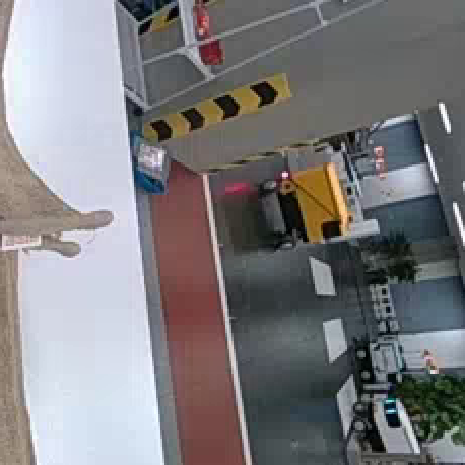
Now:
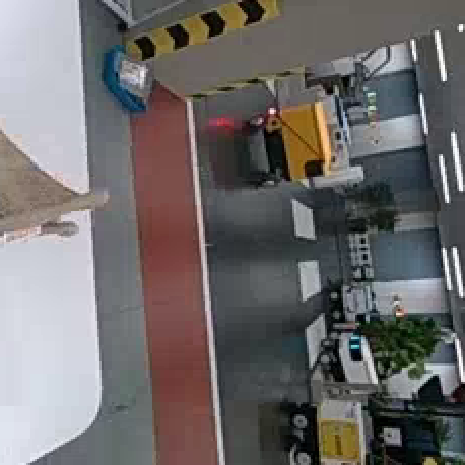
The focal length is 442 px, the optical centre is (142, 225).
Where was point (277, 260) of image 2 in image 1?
[300, 322]
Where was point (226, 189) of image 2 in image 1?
[244, 254]
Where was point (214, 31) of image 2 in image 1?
[228, 113]
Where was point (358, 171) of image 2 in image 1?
[373, 224]
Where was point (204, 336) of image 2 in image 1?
[234, 414]
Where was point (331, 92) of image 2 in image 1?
[339, 148]
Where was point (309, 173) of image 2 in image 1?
[327, 234]
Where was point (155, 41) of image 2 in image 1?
[171, 124]
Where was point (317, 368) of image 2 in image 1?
[352, 436]
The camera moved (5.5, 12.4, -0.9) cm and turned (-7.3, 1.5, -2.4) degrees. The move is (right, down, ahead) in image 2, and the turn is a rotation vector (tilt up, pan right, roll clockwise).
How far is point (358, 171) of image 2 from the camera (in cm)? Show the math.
In image 1: (373, 224)
Lens distortion: small
Corrected for the turn = (373, 224) rotated by (7.3, -1.5, 2.4) degrees = (361, 177)
Disparity in y = 177 - 171 = 6 px, too small to triangulate
Depth by eye ≈ 828.2 cm
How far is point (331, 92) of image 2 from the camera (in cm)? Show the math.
In image 1: (339, 148)
Lens distortion: small
Corrected for the turn = (339, 148) rotated by (7.3, -1.5, 2.4) degrees = (335, 98)
Disparity in y = 98 - 92 = 6 px, too small to triangulate
Depth by eye ≈ 875.3 cm
